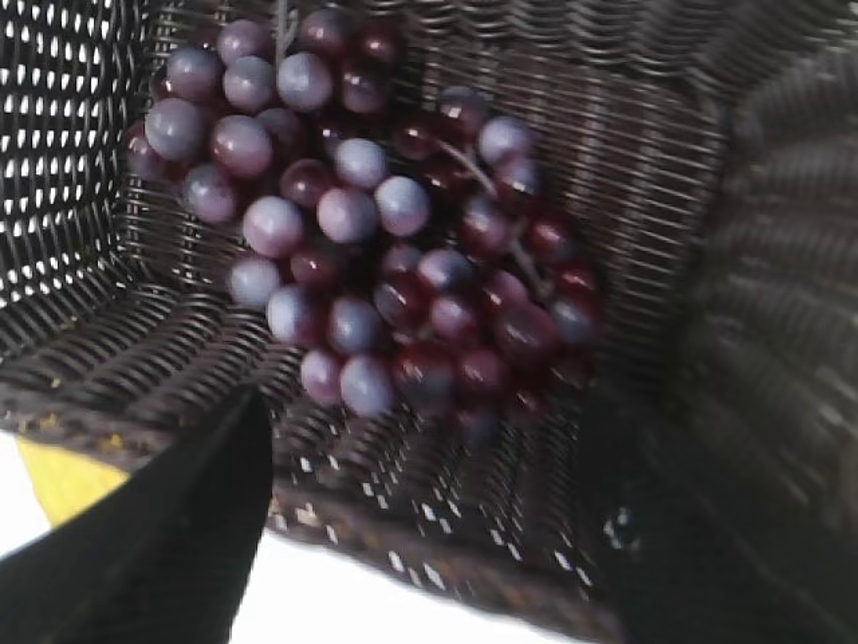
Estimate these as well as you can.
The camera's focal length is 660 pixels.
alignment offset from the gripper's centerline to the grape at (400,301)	7 mm left, 24 mm down.
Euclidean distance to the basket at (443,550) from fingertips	66 mm.
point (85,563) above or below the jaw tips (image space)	Below.
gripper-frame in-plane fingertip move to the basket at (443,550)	5 mm right, 58 mm down.
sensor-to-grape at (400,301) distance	233 mm.
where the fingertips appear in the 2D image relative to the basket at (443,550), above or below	Above.
